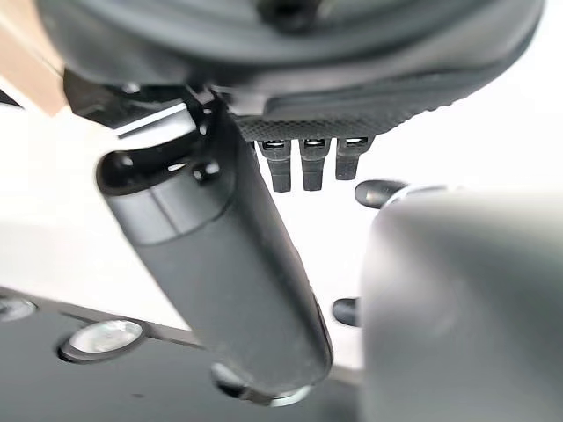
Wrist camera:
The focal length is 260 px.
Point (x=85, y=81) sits 6.1 cm from the camera.
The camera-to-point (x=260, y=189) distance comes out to 8.1 cm.
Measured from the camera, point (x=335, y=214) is 58.7 cm away.
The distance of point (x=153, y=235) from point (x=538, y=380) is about 19.4 cm.
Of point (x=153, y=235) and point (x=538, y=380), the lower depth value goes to point (x=153, y=235).
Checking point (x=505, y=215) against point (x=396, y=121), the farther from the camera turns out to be point (x=505, y=215).
